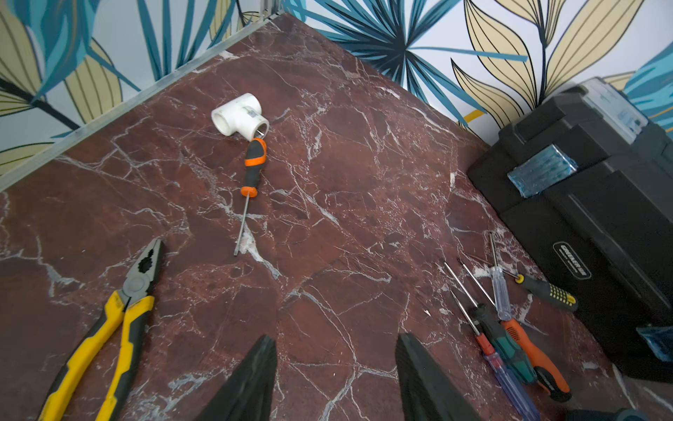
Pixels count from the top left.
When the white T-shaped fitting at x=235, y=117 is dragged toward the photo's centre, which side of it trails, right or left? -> left
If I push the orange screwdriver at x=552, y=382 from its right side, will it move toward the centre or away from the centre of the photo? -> toward the centre
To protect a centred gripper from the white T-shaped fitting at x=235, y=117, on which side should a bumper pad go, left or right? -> left
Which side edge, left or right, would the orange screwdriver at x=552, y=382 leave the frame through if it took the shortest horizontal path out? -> right
